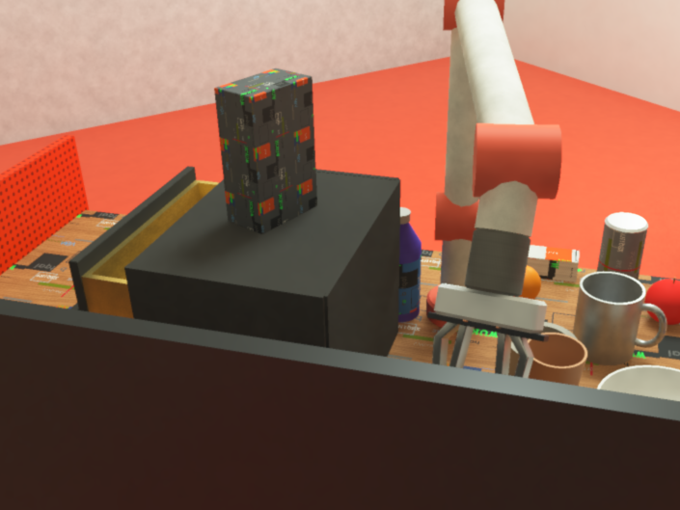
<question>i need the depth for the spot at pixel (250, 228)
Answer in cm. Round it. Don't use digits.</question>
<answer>ninety-five centimetres</answer>
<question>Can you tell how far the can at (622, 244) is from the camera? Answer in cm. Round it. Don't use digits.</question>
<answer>one hundred twenty-three centimetres</answer>
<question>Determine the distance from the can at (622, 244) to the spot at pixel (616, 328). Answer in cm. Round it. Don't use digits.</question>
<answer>twenty centimetres</answer>
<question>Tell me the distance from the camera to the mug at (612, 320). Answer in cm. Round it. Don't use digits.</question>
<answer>one hundred eight centimetres</answer>
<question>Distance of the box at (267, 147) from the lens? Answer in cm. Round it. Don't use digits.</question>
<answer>ninety-one centimetres</answer>
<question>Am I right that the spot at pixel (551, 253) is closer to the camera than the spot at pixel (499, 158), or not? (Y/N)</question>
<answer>N</answer>
